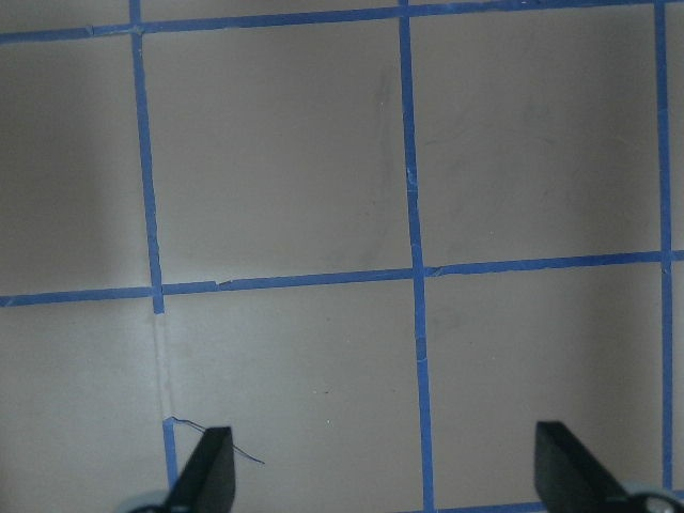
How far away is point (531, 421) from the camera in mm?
483

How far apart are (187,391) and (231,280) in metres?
0.115

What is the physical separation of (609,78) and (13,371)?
624 mm

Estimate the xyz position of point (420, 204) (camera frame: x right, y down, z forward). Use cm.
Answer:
(7.1, -4.9, 46.5)

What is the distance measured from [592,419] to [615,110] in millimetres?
296

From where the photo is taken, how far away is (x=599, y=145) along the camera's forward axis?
464 millimetres

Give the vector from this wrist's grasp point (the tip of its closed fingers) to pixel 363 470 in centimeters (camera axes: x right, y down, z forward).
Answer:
(0.7, 15.1, 32.4)

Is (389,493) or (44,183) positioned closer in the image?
(44,183)

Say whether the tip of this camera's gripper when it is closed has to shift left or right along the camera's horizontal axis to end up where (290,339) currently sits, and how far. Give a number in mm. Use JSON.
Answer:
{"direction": "left", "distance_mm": 63}

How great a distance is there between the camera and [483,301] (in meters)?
0.473

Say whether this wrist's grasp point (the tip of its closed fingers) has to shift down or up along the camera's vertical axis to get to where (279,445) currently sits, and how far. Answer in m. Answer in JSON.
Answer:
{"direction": "down", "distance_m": 0.125}

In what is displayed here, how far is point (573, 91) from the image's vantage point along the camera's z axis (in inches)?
18.08

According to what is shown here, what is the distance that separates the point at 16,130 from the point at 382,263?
14.07 inches

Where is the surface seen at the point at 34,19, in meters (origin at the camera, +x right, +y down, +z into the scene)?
(-0.279, -0.214, 0.445)

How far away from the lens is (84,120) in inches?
17.84

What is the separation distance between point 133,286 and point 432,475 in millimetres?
340

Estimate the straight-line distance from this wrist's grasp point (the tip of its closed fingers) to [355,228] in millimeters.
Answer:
317

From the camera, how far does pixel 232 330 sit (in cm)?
47.1

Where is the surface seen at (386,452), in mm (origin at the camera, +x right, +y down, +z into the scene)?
(41, 191, 483)

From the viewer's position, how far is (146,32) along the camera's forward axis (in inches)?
17.65

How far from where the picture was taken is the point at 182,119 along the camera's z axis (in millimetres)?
455

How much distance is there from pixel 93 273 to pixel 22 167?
11.6cm

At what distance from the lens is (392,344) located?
47.5 centimetres
